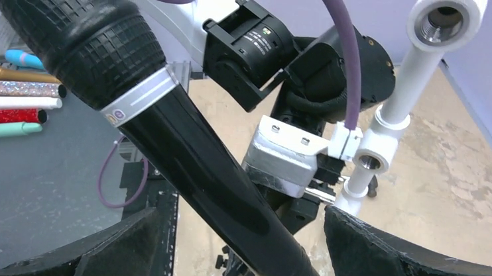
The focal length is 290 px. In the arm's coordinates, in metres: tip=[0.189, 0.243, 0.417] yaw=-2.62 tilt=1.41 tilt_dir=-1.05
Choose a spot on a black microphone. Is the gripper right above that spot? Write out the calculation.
Black microphone: at (89, 36)
Spot straight below the gripper: (241, 213)
Gap right in the picture ≈ -0.046 m
Gap up in the picture ≈ 0.024 m
Picture right, in the arm's axes = (cos(yaw), sin(yaw)) = (cos(-2.62), sin(-2.62)) = (-0.867, -0.498)
Picture up, in the arm's axes = (-sin(yaw), cos(yaw)) = (0.498, -0.867)
Move = gap right × picture right + gap up × picture up = -0.046 × (-0.867, -0.498) + 0.024 × (0.498, -0.867) = (0.052, 0.002) m
Goal = tip + move = (0.189, 0.243) + (0.052, 0.002) = (0.241, 0.245) m
Length of the move = √(0.052² + 0.002²) = 0.052 m
Lined up (within 0.02 m)? 0.052 ≥ 0.02, so no
